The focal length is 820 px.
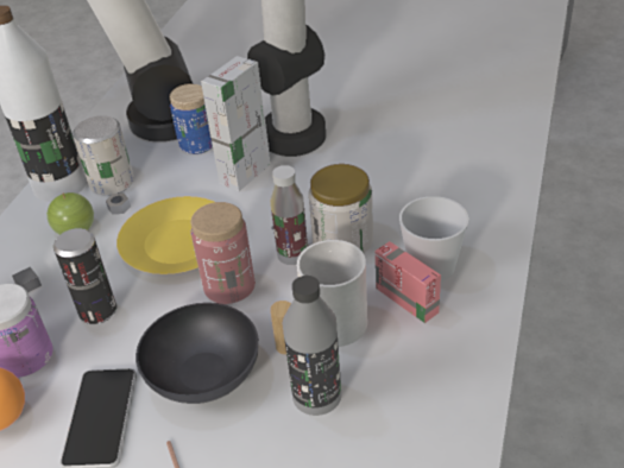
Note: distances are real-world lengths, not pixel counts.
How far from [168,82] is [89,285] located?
1.476ft

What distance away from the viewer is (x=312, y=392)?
943 mm

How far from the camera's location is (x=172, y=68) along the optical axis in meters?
1.359

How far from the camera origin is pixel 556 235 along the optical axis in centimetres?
212.5

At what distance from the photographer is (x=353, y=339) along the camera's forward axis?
1.051 m

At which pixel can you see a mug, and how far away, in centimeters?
(345, 296), 99.4 centimeters

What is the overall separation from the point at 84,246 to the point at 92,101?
1.882 m

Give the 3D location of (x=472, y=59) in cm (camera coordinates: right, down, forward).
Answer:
(30.5, -33.1, 157.0)

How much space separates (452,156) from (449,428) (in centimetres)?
53.6

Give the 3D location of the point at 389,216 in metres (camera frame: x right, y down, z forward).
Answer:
(0.117, -0.026, 1.239)

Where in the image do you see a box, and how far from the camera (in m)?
[408,282], 1.053 m

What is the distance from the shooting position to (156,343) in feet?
3.412

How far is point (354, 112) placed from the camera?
1463mm

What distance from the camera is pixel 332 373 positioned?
93.5cm

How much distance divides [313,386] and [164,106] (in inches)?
25.84

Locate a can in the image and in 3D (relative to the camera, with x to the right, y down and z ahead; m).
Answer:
(104, 155), at (-0.323, -0.123, 1.273)

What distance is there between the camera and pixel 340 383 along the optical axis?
97.1 cm
